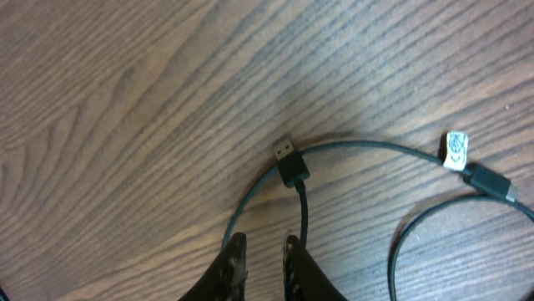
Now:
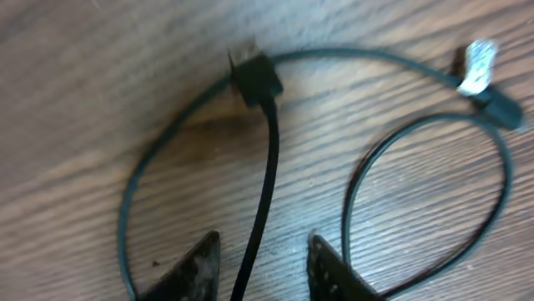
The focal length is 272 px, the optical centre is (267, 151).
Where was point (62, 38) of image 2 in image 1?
[176, 160]
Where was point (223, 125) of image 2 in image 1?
[274, 205]
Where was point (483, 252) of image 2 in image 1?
out of view
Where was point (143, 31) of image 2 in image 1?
[220, 151]
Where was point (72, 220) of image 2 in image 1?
[184, 269]
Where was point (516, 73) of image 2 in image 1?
[505, 148]
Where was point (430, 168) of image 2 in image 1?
[443, 228]
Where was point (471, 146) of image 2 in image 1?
[477, 208]
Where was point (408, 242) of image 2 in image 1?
[436, 290]
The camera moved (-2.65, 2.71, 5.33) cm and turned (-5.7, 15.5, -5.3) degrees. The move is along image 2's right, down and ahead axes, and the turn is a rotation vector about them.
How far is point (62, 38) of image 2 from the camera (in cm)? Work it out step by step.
In image 1: (176, 160)
Lens distortion: small
With the camera's turn undone = (176, 160) rotated by (5.7, -15.5, 5.3) degrees = (84, 119)
Disparity in y = 119 - 38 = 81 px
Pixels from centre = 119 - 151 = -32 px
Depth = (focal length * move down - pixels from centre * move ahead) / disparity = (272 * 2.71 - (-32) * 5.33) / 81 = (737.12 - (-170.56)) / 81 = 907.68 / 81 = 11.2 cm
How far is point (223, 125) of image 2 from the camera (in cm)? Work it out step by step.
In image 1: (274, 205)
Lens distortion: small
With the camera's turn undone = (274, 205) rotated by (5.7, -15.5, 5.3) degrees = (196, 175)
Disparity in y = 175 - 125 = 50 px
Pixels from centre = 175 - 151 = 24 px
Depth = (focal length * move down - pixels from centre * move ahead) / disparity = (272 * 2.71 - 24 * 5.33) / 50 = (737.12 - 127.92) / 50 = 609.2 / 50 = 12.2 cm
